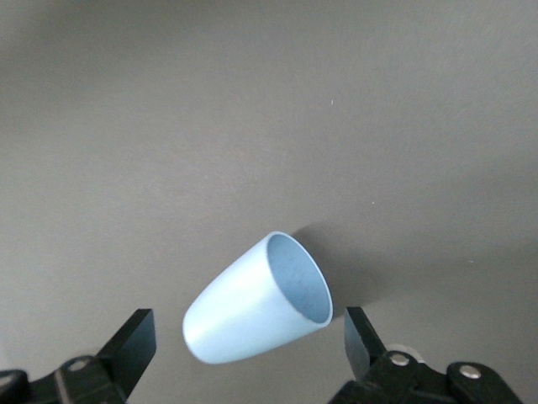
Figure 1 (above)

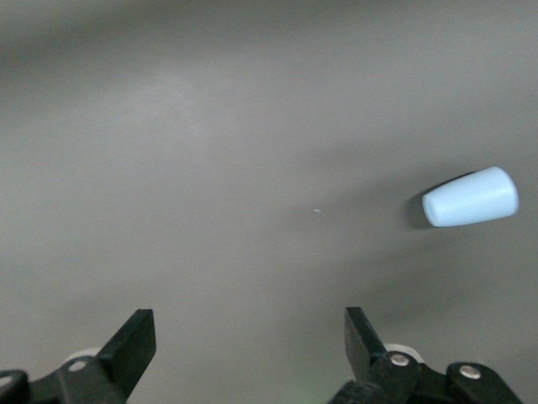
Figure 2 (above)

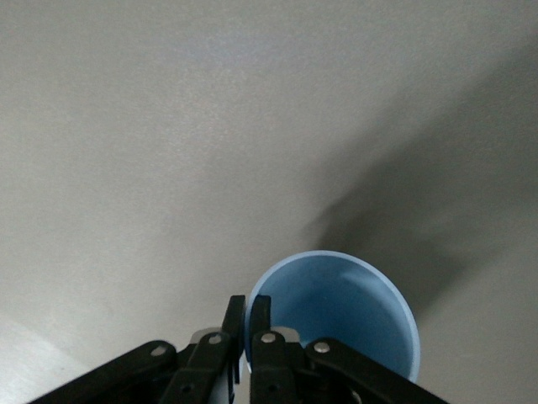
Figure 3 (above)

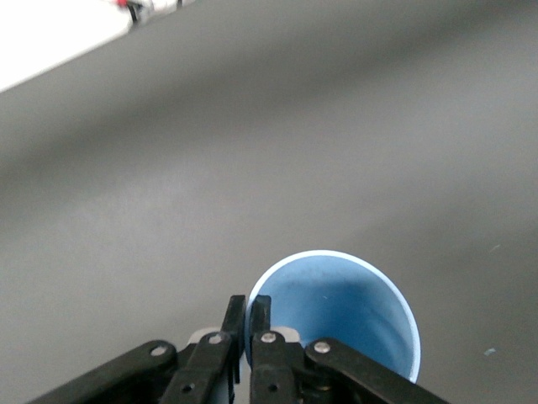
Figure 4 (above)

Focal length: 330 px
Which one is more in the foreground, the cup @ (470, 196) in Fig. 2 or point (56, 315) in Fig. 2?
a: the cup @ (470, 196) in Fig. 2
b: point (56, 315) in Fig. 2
a
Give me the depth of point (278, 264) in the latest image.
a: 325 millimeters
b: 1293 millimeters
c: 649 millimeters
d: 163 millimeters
d
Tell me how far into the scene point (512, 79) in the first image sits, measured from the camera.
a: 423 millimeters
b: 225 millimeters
b
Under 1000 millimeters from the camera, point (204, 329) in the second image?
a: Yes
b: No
a
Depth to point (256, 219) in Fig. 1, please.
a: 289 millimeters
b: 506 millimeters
a
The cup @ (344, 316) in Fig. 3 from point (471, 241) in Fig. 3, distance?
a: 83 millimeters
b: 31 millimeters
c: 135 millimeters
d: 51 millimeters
a
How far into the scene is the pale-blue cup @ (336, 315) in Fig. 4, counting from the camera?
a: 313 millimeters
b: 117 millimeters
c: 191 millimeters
c
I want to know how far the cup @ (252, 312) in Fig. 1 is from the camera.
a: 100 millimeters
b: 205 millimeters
b
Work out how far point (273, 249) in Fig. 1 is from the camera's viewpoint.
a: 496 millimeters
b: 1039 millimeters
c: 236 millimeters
c
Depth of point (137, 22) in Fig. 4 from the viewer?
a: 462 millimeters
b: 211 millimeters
a
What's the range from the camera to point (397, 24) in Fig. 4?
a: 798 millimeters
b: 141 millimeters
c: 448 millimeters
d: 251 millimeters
c
